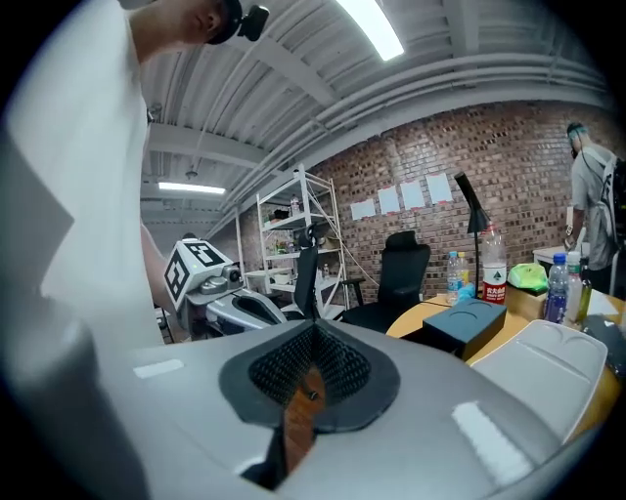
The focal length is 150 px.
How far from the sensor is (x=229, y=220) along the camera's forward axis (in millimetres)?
4238

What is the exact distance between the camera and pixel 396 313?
103.8 centimetres

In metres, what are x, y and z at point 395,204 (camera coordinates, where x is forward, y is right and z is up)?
(1.433, 0.868, 0.482)

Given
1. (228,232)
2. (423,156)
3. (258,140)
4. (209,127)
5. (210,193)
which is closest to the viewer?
(423,156)

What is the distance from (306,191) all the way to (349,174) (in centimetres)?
69.7

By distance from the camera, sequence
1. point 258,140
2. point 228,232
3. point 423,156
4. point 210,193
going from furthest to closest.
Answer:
point 228,232
point 210,193
point 258,140
point 423,156

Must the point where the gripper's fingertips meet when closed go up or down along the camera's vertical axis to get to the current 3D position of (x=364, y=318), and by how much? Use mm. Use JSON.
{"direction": "down", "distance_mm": 486}

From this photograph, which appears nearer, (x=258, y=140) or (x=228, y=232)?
(x=258, y=140)

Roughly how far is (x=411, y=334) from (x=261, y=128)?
2670mm

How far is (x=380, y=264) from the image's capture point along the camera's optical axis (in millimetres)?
1606

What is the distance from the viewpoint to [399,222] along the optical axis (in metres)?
1.429

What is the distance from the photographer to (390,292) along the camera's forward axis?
47.61 inches

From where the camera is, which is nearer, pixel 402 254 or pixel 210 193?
pixel 402 254

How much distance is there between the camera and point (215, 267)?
0.188 metres

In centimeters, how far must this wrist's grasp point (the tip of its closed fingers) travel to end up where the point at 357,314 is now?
119.4

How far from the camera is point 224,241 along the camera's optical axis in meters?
4.801

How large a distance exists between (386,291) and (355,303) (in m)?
0.699

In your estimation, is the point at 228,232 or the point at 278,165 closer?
the point at 278,165

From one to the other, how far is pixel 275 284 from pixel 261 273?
51.8 cm

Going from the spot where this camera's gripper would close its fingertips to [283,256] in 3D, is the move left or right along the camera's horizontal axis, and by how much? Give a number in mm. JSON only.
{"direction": "left", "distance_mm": 370}

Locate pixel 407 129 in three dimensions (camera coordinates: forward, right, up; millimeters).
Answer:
(1198, 1022, 1325)

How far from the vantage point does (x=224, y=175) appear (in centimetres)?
275.4

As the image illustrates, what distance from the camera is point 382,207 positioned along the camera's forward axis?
60.06 inches

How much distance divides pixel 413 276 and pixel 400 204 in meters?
0.788

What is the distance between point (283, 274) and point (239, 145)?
6.989 feet

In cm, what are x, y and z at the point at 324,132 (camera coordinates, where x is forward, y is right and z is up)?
(172.2, 13.4, 161.8)

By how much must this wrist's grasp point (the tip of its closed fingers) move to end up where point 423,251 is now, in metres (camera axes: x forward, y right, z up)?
(0.920, 0.873, 0.037)
